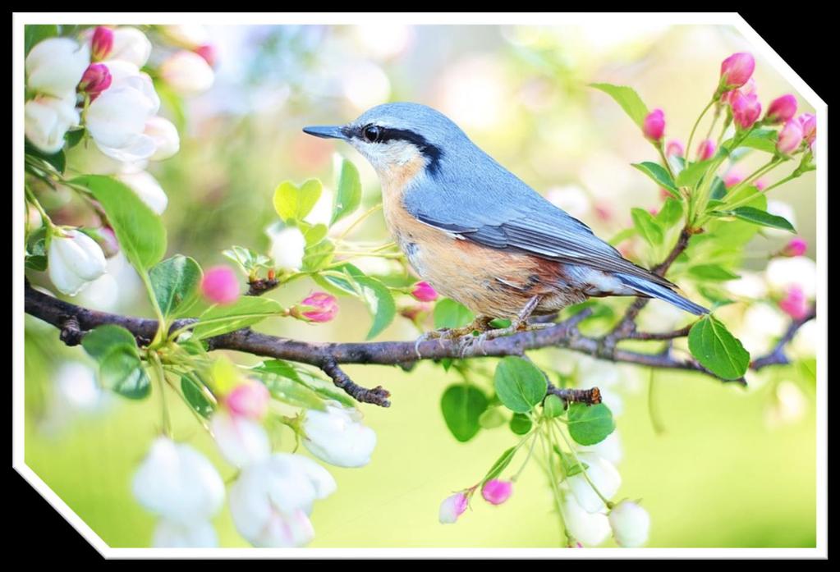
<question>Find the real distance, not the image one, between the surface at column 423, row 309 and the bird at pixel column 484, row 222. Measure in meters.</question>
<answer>0.05</answer>
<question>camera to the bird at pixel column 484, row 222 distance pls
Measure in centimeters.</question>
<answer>45</answer>
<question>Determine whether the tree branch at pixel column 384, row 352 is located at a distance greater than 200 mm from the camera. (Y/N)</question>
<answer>Y</answer>
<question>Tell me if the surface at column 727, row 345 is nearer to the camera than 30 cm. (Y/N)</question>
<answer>N</answer>
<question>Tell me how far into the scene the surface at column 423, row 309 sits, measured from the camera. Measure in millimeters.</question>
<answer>478</answer>
